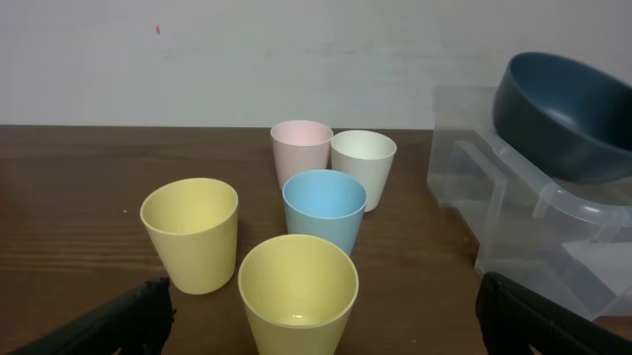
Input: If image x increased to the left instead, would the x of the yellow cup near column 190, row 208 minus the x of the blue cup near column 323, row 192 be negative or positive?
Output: positive
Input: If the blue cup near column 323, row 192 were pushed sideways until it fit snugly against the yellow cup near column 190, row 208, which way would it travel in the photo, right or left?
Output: left
